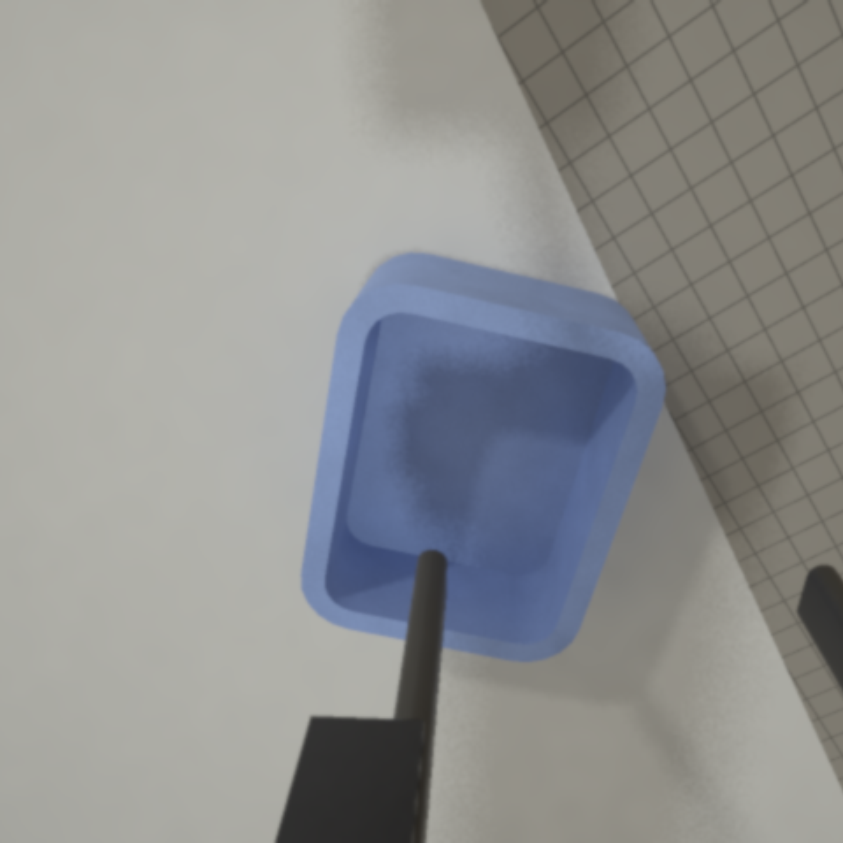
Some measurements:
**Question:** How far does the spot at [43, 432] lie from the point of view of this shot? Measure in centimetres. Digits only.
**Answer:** 21.9

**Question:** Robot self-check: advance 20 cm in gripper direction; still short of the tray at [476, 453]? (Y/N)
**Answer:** N

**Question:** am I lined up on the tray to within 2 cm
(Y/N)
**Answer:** N

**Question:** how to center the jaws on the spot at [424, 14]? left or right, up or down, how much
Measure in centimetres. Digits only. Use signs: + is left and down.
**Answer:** [4.5, -11.0]

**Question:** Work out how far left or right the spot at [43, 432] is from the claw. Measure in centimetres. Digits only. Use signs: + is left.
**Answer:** 16.7

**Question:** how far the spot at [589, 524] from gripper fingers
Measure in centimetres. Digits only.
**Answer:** 4.1

